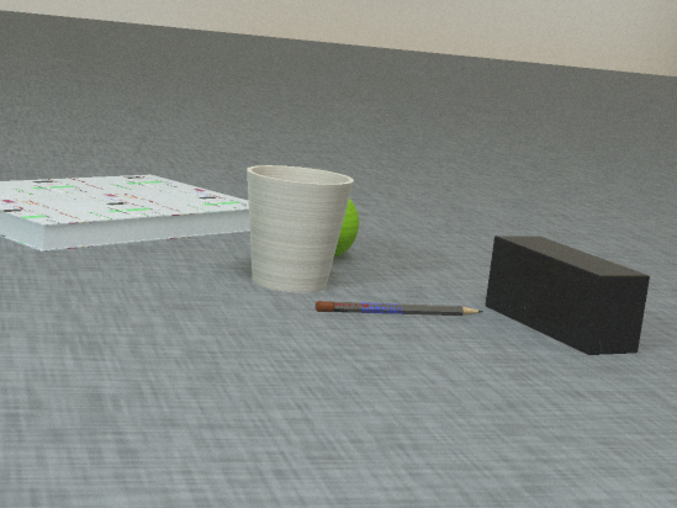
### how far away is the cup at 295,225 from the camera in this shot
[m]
0.872 m

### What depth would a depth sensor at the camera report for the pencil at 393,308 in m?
0.856 m

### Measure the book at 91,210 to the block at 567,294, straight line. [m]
0.394 m

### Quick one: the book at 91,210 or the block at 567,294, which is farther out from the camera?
the book

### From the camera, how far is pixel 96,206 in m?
1.019 m

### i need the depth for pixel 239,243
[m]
1.037 m

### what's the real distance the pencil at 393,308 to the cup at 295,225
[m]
0.091 m

